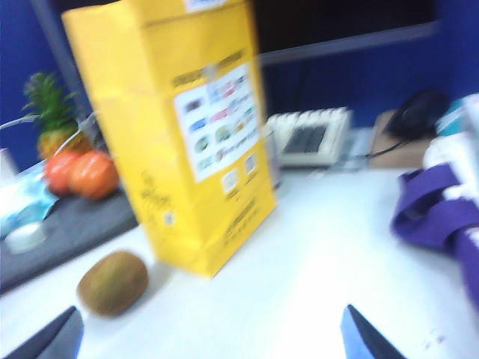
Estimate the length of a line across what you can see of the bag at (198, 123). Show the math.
Physical span: about 17.4 cm
Endpoints: (111, 151), (261, 104)
Apparent span = sqrt((261 - 111)^2 + (151 - 104)^2) = 157 px
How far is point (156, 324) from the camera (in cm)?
33.3
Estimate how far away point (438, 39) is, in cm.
52.5
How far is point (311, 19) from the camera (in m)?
0.460
